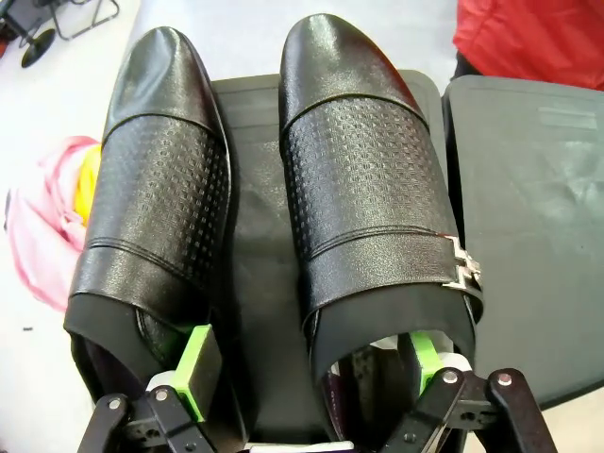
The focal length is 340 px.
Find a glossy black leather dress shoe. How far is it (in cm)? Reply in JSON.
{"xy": [372, 212], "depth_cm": 13.1}
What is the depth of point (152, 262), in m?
0.135
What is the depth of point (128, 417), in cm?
8.5
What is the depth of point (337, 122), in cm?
14.8
